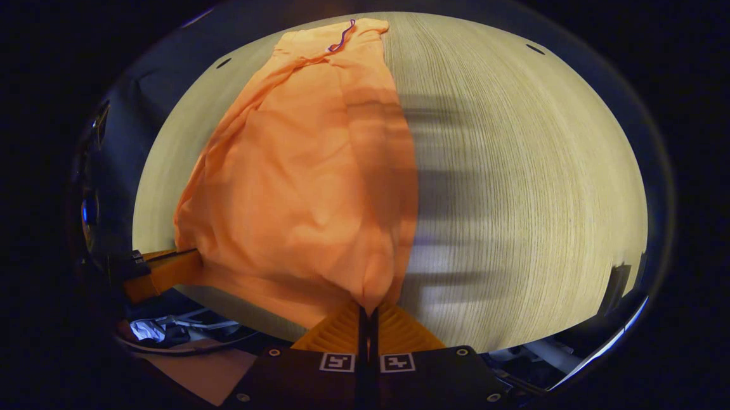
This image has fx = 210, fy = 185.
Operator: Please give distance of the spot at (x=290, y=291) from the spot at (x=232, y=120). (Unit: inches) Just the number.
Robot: 8.8
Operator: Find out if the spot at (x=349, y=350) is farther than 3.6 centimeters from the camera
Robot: Yes
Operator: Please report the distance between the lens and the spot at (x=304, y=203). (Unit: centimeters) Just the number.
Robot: 15.5
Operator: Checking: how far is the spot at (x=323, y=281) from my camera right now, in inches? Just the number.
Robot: 5.5
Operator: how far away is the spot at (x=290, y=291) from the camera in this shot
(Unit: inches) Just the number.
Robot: 5.8
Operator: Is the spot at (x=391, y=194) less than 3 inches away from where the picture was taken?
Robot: No
